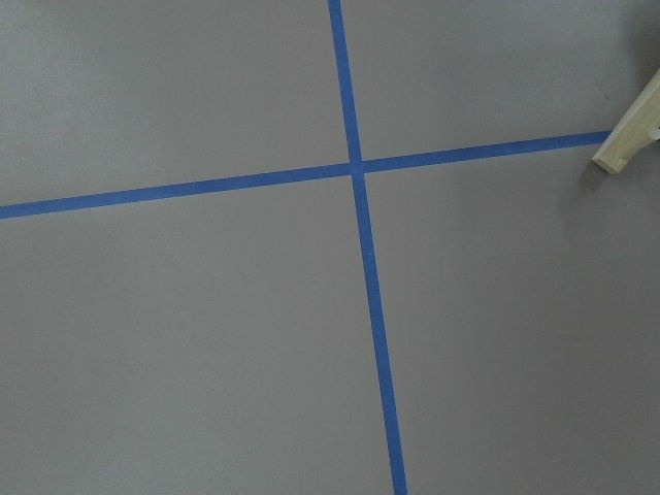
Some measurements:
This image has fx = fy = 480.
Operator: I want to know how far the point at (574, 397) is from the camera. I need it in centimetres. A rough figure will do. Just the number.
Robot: 35
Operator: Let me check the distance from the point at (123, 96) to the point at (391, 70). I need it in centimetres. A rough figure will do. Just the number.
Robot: 21
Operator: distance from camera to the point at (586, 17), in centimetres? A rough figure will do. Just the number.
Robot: 38
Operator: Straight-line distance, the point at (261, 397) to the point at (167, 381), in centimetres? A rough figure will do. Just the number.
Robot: 7
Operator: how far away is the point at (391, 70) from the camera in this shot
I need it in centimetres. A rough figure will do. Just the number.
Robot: 38
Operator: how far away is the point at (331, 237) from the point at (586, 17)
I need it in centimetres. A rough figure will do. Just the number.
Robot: 27
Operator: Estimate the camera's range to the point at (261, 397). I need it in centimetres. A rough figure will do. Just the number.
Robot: 35
